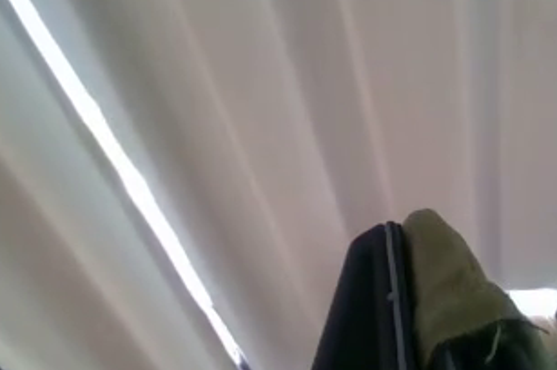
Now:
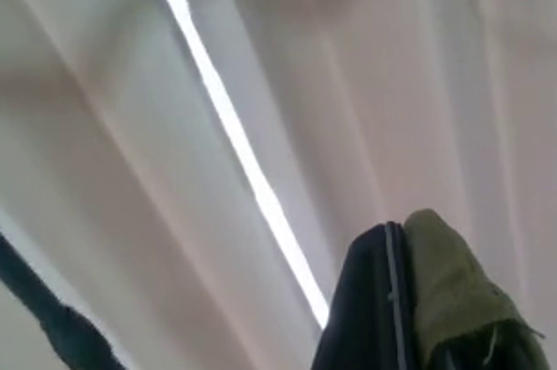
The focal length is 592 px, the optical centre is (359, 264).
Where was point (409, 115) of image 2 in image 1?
out of view
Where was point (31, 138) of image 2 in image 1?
out of view
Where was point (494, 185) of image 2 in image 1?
[323, 40]
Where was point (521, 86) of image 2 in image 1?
out of view
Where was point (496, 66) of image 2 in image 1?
out of view
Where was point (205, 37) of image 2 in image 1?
out of view
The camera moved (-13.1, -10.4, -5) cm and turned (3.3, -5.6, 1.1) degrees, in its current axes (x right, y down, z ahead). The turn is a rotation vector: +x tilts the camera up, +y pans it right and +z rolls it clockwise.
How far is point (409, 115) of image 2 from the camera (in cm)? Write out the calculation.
Match in image 1: out of view, so can't triangulate
Estimated depth: about 55.6 cm
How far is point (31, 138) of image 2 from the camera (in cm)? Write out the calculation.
Match in image 1: out of view, so can't triangulate
Estimated depth: about 49.0 cm
